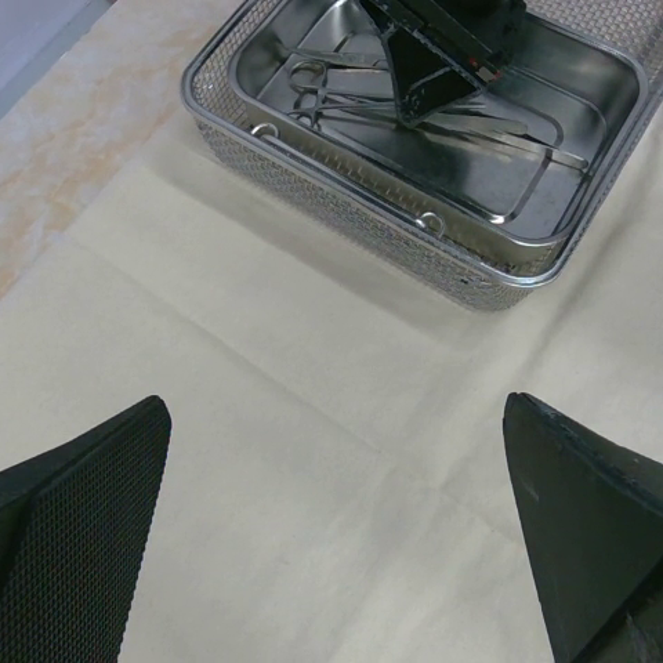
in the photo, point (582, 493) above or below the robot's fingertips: below
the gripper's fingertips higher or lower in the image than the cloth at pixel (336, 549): higher
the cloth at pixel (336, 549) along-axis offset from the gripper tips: 4.2 centimeters
